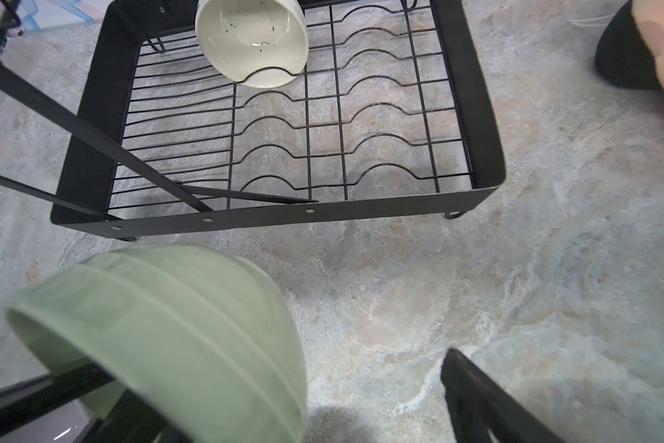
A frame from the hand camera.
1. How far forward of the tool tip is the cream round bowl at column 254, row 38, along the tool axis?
Approx. 29 cm.
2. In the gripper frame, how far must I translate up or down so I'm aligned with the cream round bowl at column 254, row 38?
Up by 14 cm.
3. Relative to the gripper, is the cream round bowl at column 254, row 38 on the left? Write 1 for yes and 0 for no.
1
